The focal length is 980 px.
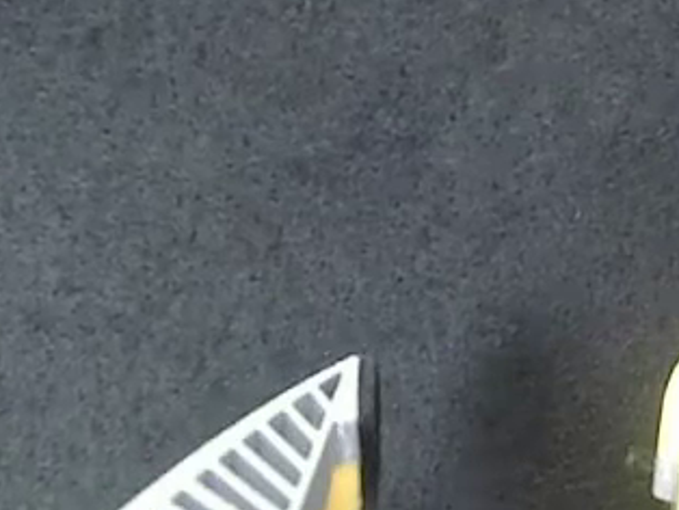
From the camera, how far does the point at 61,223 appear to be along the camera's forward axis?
16.3 centimetres

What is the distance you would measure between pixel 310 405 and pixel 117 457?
0.06 meters

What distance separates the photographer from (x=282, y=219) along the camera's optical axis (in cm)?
15.7

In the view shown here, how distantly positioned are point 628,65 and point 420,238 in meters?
0.04

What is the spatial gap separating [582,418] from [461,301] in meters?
0.03

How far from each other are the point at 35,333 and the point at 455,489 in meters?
0.07

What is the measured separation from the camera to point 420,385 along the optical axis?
0.15 meters

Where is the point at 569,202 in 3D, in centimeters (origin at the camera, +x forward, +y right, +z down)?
(14.9, 3.5, -0.8)

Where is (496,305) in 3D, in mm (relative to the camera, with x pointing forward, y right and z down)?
(150, 24, 8)

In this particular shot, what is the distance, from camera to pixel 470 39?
0.15m

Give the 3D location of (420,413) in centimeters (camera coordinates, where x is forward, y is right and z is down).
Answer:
(15.2, 1.3, 2.5)

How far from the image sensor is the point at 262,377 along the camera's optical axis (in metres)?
0.16

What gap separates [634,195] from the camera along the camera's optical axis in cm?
14.7

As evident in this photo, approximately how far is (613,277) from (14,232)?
0.10 meters

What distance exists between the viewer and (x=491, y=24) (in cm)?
15.1

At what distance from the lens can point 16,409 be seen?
6.42 inches

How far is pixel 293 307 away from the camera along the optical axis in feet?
0.51
